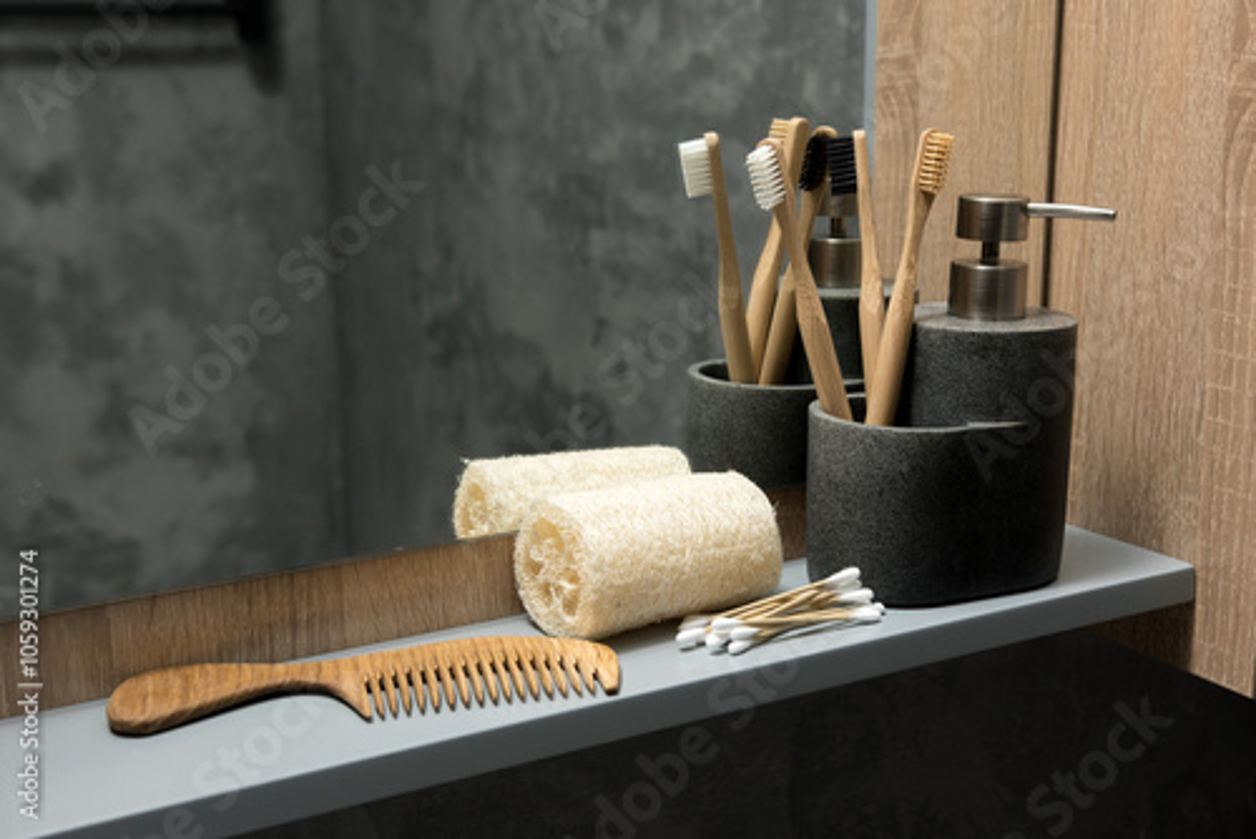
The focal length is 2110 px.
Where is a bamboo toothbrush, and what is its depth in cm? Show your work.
Pixel: (908, 277)
Edge pixels: (877, 423), (935, 129)
Size in the image = √((935 - 877)² + (423 - 129)²) = 300 px
True size ≈ 11.7 cm
Distance from the camera = focal length · true size / size in the image = 2110 · 11.7 / 300 = 82.3 cm
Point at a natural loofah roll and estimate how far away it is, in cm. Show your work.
Pixel: (646, 553)
Edge pixels: (516, 576), (777, 531)
Size in the image = √((777 - 516)² + (576 - 531)²) = 265 px
True size ≈ 9.9 cm
Distance from the camera = focal length · true size / size in the image = 2110 · 9.9 / 265 = 78.8 cm
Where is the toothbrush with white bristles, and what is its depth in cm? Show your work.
Pixel: (802, 277)
Edge pixels: (762, 141), (840, 418)
Size in the image = √((840 - 762)² + (418 - 141)²) = 288 px
True size ≈ 11.2 cm
Distance from the camera = focal length · true size / size in the image = 2110 · 11.2 / 288 = 82.1 cm
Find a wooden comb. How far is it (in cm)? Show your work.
Pixel: (373, 682)
Edge pixels: (111, 702), (614, 661)
Size in the image = √((614 - 111)² + (702 - 661)²) = 505 px
True size ≈ 18.2 cm
Distance from the camera = focal length · true size / size in the image = 2110 · 18.2 / 505 = 76.0 cm
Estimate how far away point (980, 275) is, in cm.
82.7
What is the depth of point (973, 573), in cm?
82.2
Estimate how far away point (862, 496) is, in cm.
81.2
